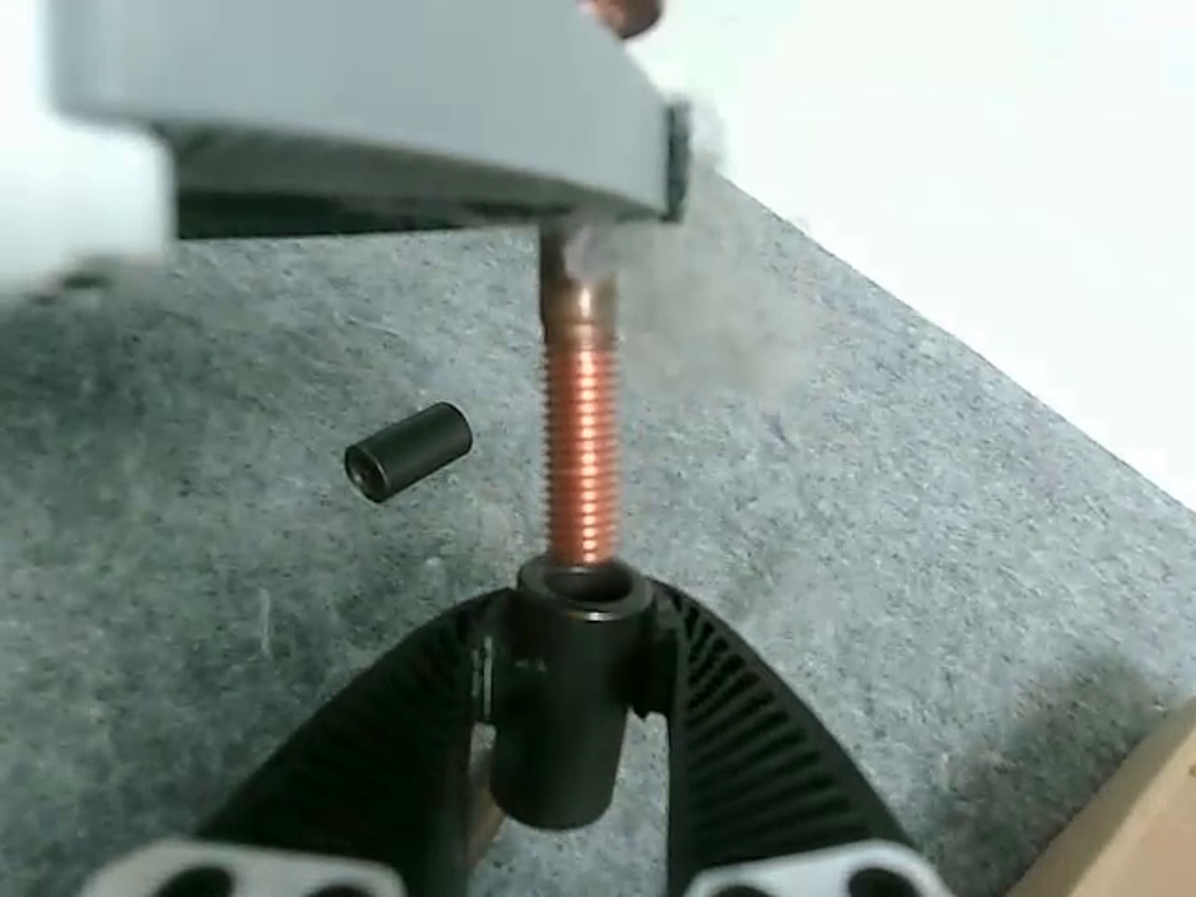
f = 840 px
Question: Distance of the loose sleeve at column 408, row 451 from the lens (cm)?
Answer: 23.6 centimetres

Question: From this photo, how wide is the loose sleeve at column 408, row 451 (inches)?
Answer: 0.7 inches

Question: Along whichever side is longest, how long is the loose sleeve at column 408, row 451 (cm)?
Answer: 3.7 centimetres

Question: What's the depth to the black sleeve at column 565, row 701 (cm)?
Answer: 11.5 centimetres

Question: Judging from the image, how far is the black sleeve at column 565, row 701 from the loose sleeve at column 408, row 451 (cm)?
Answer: 13.7 centimetres

